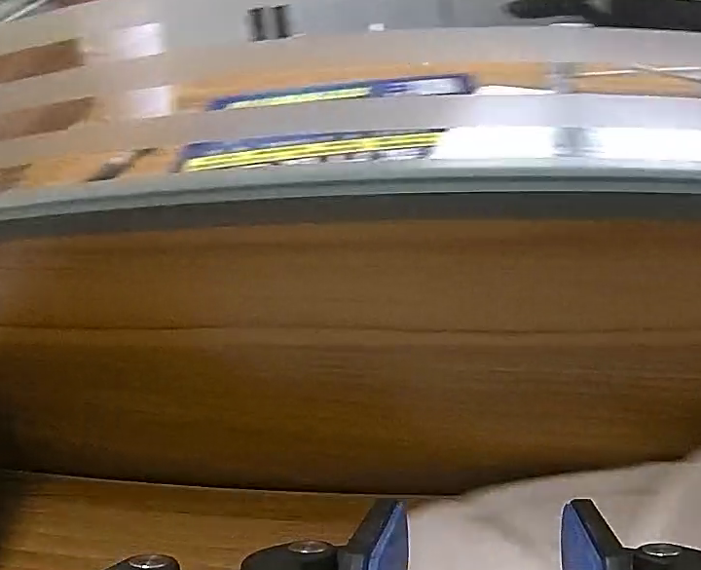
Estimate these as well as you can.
Q1. Give the depth of the point at (143,362) relative to the camera. Answer in millimeters. Return JSON.
A1. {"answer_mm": 245}

Q2. Estimate, in the real 3D scene, the distance from the point at (165,209) to the point at (472,510). Answer in millimeters. Return JSON.
A2. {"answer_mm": 141}

Q3. Could you tell me how far apart the point at (56,513) and the point at (38,366) really are (millimeters)? Return JSON.
A3. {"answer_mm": 65}

Q4. what depth is the point at (56,513) at
Answer in millimeters. Return JSON.
A4. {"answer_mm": 277}

Q5. What's the range from the camera to the point at (240,338) (millimeters)? Return JSON.
A5. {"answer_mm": 231}

Q6. Depth reading at the point at (38,366) (millimeters)? Return JSON.
A6. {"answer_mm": 258}

Q7. Is the point at (472,510) further back in the scene than the point at (165,209)? Return JSON.
A7. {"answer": true}

